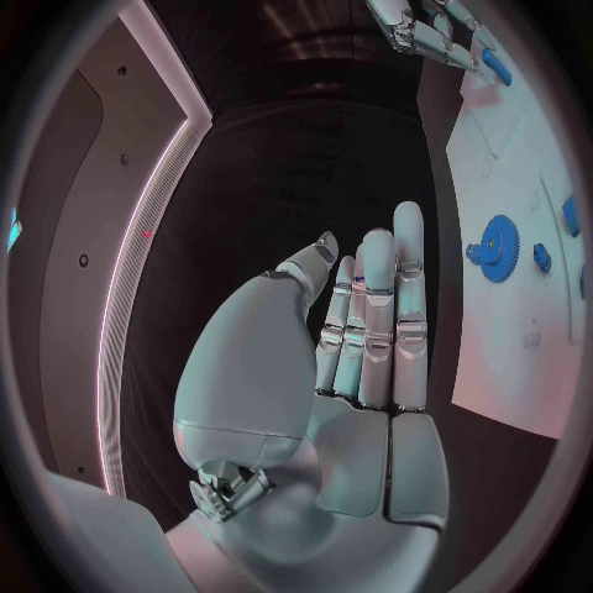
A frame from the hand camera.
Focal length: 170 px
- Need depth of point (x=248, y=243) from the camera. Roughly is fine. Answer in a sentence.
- I'd estimate 753 mm.
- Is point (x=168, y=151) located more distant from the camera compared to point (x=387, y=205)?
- yes
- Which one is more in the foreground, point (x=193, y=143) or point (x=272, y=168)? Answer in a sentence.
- Pretty sure it's point (x=272, y=168).
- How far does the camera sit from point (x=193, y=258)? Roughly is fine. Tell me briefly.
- 848 mm, roughly.
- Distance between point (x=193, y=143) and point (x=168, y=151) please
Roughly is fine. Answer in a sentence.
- I get 251 mm.
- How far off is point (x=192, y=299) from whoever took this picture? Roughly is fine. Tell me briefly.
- Looks like 795 mm.
